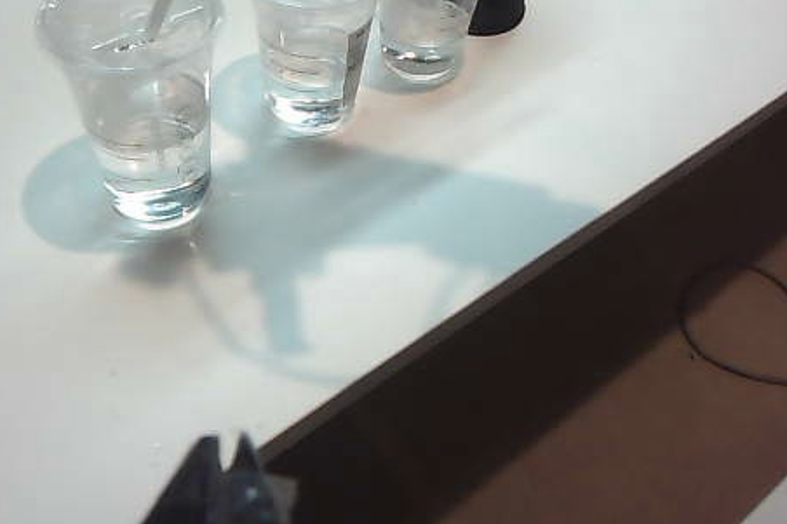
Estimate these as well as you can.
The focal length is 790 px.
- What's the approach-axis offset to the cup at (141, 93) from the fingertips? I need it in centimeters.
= 30.2
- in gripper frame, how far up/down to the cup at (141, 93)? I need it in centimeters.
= down: 9.0
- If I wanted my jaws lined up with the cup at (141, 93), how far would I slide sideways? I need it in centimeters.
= left: 7.6
